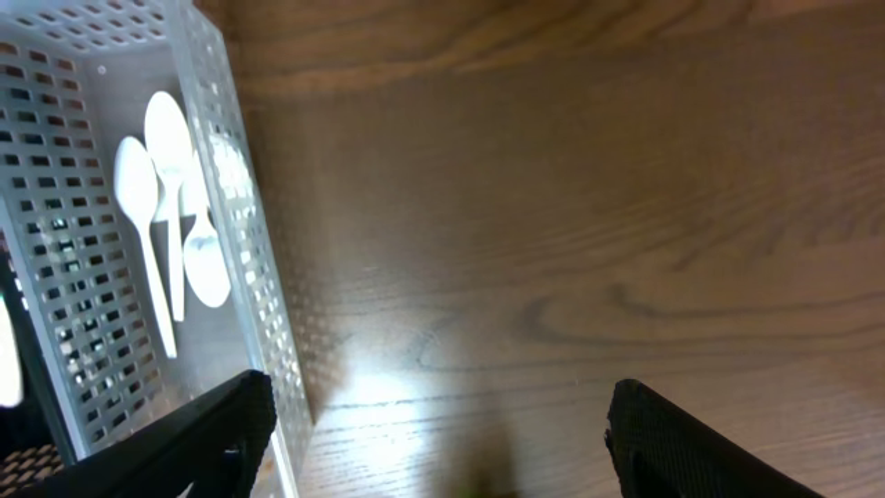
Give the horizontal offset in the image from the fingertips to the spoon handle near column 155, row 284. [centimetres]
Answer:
Left 21.6 centimetres.
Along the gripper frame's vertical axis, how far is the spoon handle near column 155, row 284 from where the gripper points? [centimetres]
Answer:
Down 9.5 centimetres.
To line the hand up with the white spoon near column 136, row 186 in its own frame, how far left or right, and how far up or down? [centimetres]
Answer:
Left 22.2 centimetres / down 2.3 centimetres.
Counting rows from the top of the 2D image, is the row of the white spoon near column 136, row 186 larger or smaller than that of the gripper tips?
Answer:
Smaller.
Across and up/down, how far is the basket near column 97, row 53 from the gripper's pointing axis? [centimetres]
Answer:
Left 24.4 centimetres / up 6.5 centimetres.
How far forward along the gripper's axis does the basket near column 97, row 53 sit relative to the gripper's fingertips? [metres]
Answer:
0.270 metres.
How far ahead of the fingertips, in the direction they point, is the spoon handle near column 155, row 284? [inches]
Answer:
8.8 inches.
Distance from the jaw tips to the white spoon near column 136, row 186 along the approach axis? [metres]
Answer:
0.240 metres.
